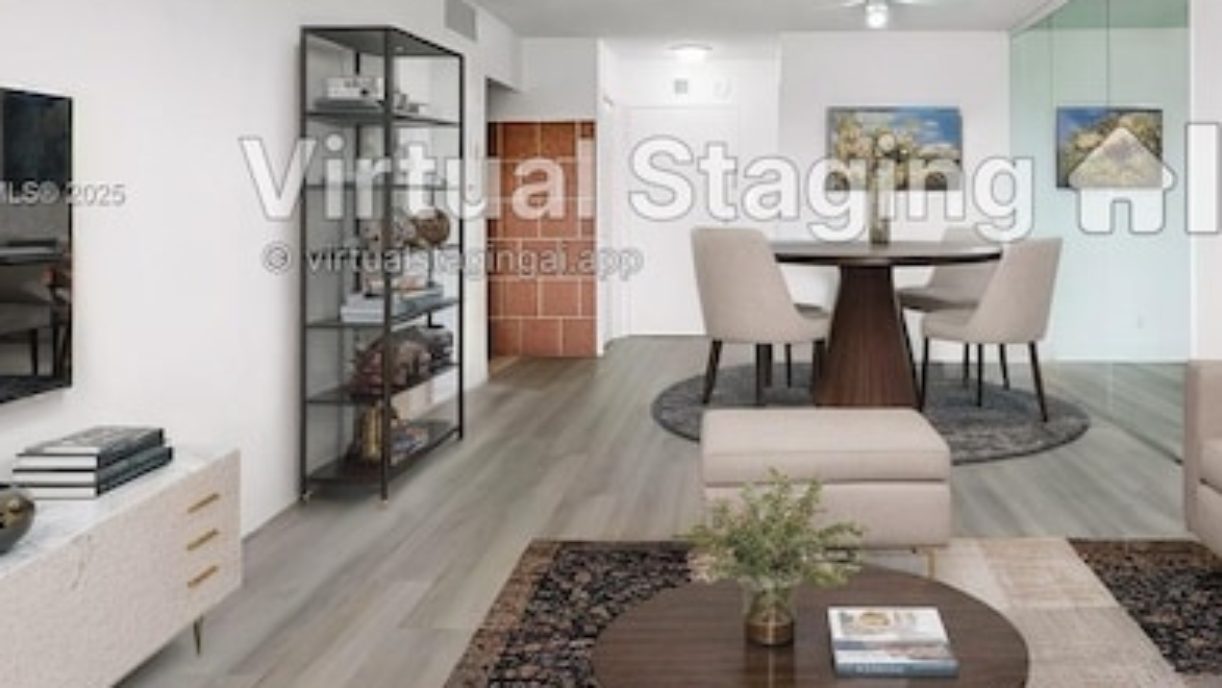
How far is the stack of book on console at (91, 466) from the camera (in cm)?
242.6
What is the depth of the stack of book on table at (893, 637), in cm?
189.6
